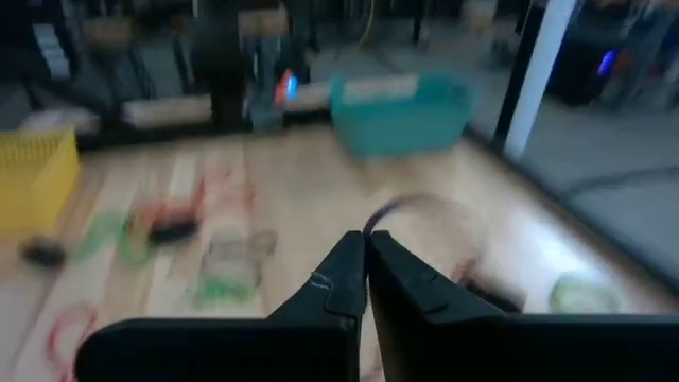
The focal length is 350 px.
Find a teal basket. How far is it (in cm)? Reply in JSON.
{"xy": [389, 125], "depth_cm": 46.6}
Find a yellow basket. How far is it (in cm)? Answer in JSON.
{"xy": [38, 154], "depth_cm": 46.2}
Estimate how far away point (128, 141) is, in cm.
53.3
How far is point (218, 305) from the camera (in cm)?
30.8
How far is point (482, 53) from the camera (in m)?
4.015
